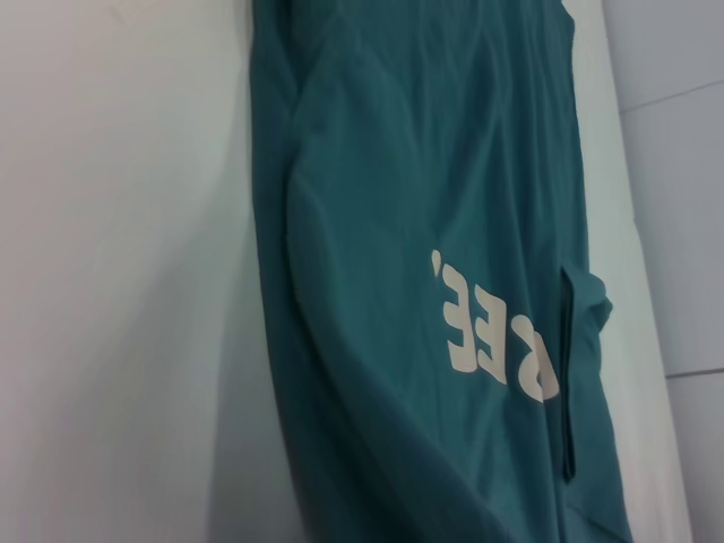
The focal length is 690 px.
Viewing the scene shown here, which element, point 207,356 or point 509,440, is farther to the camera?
point 509,440

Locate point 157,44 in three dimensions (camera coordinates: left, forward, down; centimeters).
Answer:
(6.0, 21.3, -7.1)

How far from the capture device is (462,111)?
0.414 metres

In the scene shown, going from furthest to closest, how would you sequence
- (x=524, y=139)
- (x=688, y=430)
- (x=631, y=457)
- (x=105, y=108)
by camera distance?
1. (x=688, y=430)
2. (x=631, y=457)
3. (x=524, y=139)
4. (x=105, y=108)

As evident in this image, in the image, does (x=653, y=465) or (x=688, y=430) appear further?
(x=688, y=430)

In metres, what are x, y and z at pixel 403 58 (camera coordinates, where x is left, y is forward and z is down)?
(-0.025, 0.357, -0.113)

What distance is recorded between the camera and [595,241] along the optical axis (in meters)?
0.678

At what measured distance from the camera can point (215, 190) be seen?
0.222 metres

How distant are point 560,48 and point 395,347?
51.5cm

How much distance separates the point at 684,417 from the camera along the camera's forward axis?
0.855 m

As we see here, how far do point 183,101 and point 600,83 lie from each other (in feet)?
2.570

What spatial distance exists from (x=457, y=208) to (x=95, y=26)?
221 mm

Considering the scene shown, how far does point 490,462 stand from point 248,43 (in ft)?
0.749

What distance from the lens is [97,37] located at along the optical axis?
0.193 m

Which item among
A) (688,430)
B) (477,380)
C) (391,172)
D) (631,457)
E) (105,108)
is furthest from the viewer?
(688,430)

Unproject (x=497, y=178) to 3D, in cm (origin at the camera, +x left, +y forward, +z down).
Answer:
(-8.7, 42.2, -6.0)

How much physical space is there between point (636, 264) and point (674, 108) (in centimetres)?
25.9

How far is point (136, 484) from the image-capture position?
174 millimetres

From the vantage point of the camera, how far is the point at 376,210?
0.928 feet

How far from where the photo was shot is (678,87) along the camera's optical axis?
955mm

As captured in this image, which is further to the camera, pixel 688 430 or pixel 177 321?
pixel 688 430

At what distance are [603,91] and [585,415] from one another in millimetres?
588

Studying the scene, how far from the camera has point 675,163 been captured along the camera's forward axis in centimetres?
93.4
